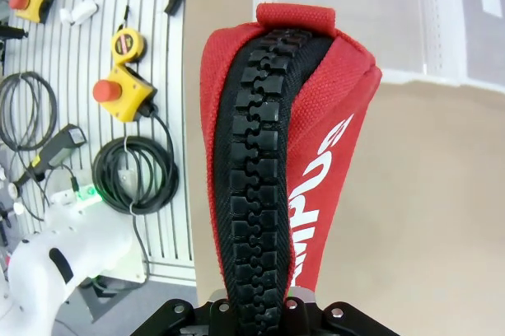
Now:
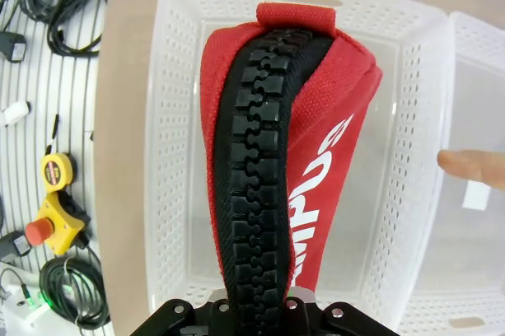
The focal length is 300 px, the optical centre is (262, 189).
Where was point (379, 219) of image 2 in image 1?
[423, 8]
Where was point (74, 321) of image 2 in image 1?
[128, 208]
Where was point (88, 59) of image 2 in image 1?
out of view
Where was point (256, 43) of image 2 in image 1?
on the gripper
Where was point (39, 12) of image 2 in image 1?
out of view
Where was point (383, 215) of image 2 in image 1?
[425, 2]
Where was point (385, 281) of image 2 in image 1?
[443, 35]
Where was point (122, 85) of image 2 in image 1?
out of view
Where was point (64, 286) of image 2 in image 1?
[119, 171]
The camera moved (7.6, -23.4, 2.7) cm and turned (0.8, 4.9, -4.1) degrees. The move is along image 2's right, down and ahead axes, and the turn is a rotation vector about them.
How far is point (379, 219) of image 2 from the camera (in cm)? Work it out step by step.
Match in image 1: (423, 8)
Lens distortion: too large to triangulate
Estimated depth: about 27.6 cm
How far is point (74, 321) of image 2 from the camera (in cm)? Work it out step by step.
Match in image 1: (128, 208)
Lens distortion: too large to triangulate
Estimated depth: about 46.3 cm
